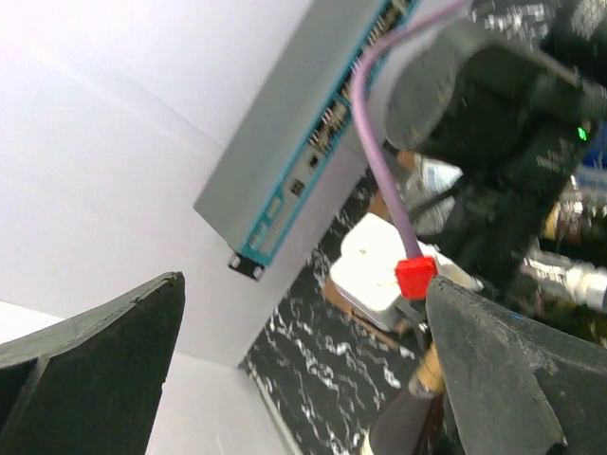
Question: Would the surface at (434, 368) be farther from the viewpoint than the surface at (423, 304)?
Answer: Yes.

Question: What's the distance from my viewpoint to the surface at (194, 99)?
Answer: 0.698 m.

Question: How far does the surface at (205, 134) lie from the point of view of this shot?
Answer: The depth is 0.727 m.

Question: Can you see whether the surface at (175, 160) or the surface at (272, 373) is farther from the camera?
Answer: The surface at (272, 373) is the more distant one.

